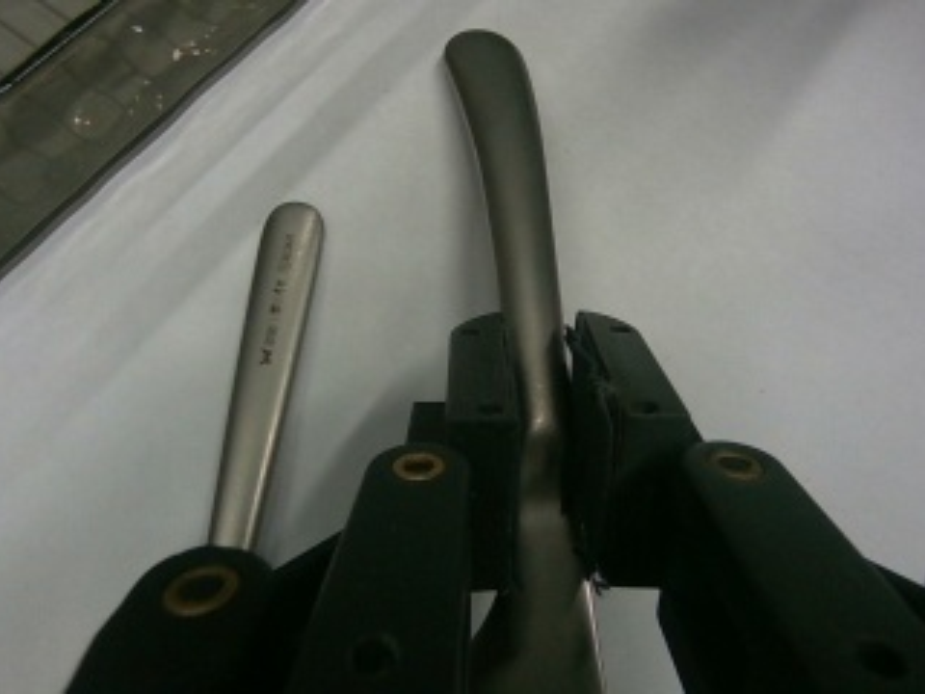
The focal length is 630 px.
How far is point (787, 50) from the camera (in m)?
0.159
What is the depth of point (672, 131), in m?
0.149
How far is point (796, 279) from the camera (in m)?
0.138
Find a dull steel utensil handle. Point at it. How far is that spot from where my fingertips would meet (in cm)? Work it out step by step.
Where the fingertips would meet: pixel (533, 390), depth ≈ 11.4 cm
Dull steel utensil handle: pixel (290, 247), depth ≈ 13.3 cm
Forward = object depth - fingertip depth = 13.3 - 11.4 = 1.9 cm
Right of the fingertips ≈ -5.0 cm
Down from the fingertips ≈ -2.9 cm
Total distance = sqrt(forward^2 + right^2 + down^2) = sqrt(1.9^2 + (-5.0)^2 + (-2.9)^2) = 6.1 cm
